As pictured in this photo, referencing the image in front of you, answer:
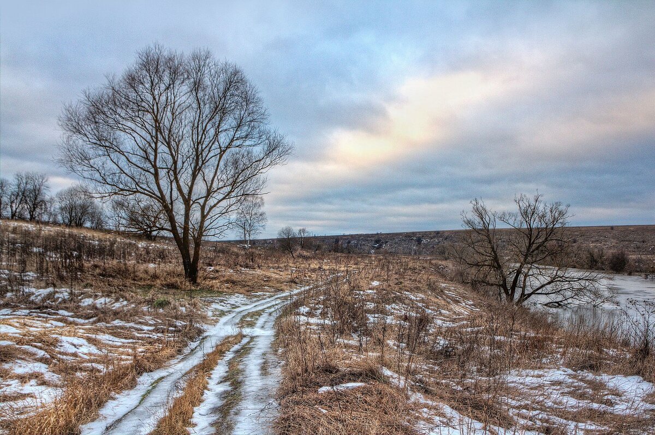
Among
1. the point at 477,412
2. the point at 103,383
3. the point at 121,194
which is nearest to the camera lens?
the point at 477,412

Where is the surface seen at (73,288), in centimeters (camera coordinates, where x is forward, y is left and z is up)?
(980, 776, -218)

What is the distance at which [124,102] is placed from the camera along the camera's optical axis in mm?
13492

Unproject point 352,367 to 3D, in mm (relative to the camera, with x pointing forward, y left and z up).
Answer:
(5254, -407, -2453)

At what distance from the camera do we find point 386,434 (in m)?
3.40

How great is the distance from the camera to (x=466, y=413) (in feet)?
13.7

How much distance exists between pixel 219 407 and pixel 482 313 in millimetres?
12676

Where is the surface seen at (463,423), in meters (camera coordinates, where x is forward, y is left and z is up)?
(3.81, -1.62, -2.45)

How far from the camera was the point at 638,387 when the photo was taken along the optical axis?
5410mm

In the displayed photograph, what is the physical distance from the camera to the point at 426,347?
24.0 feet

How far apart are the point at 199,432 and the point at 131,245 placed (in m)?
19.2

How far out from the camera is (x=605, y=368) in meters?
6.48

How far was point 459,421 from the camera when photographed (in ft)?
12.7

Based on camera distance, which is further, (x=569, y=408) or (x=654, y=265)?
(x=654, y=265)

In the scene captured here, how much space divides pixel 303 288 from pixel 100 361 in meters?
11.5

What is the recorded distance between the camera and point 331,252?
148 ft

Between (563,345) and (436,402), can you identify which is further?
(563,345)

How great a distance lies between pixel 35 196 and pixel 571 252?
80.6m

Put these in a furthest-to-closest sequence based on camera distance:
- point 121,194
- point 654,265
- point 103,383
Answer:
point 654,265 > point 121,194 > point 103,383

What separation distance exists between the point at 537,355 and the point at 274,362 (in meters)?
6.05

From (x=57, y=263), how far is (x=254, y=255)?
1537 centimetres

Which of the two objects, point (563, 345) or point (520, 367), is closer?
point (520, 367)

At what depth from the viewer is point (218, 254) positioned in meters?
25.5
